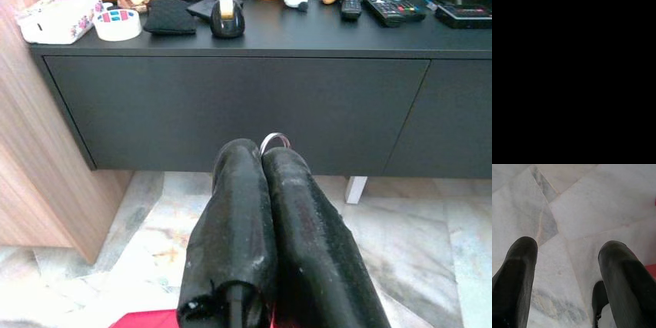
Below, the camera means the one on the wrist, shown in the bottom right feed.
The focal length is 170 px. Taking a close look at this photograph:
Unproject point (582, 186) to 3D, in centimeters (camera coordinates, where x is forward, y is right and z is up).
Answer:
(70.6, 3.3, 24.7)

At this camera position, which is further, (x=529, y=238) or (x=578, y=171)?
(x=578, y=171)

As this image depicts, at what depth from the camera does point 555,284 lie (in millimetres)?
664

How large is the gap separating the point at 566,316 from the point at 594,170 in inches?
23.38

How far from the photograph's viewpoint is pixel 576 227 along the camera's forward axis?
68.5 centimetres

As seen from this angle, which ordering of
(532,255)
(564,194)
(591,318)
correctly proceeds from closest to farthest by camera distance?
(532,255)
(591,318)
(564,194)

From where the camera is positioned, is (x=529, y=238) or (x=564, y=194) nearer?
(x=529, y=238)

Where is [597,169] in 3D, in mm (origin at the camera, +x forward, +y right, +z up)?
(712, 98, 320)

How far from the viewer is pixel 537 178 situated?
0.727m

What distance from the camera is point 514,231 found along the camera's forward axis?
0.707 meters

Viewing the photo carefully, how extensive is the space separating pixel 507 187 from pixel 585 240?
1.400ft

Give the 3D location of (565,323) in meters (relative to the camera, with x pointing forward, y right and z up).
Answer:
(0.645, -0.032, -0.291)

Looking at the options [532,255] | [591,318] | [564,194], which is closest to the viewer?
[532,255]

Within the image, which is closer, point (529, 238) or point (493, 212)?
point (529, 238)

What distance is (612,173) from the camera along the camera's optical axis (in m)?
0.705

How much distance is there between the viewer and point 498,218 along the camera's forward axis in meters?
0.725

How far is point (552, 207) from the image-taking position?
70.3cm

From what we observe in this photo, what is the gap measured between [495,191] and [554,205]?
29.3 centimetres

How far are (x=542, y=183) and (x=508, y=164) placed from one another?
0.673 feet

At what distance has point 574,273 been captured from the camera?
66.4 cm

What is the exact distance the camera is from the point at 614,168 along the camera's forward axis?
2.322 ft

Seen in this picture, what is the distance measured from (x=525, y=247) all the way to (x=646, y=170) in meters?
0.748

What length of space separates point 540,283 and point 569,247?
18.4cm
